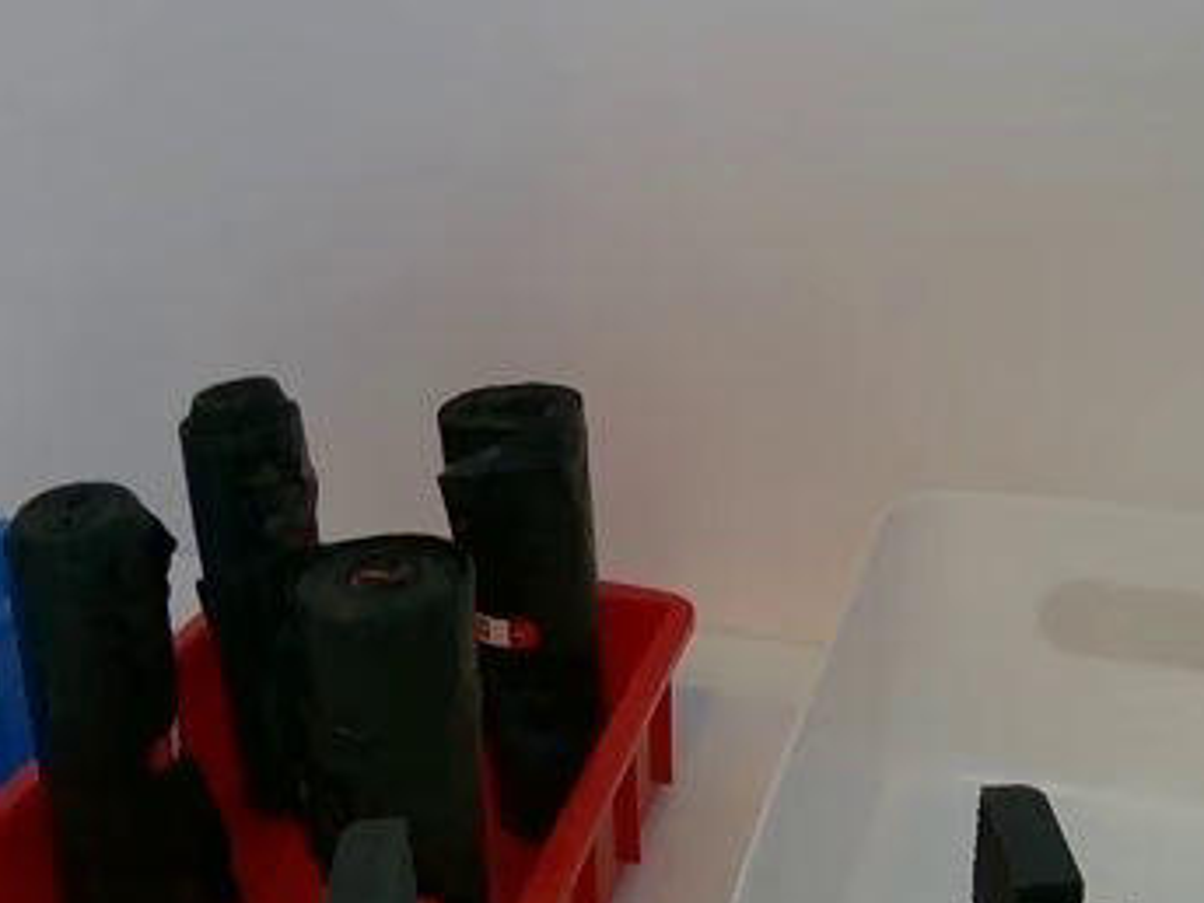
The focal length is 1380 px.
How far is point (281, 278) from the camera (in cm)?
62.5
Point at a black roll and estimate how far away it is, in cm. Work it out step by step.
Location: (145, 862)
Endpoints: (39, 756), (176, 731)
Apparent span = sqrt((176 - 39)^2 + (756 - 731)^2) = 139 px
Real span: about 3.7 cm
Distance from the camera = focal length * real span / apparent span = 1380 * 3.7 / 139 = 36.7 cm
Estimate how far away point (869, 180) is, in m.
0.536
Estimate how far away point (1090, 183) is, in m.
0.513
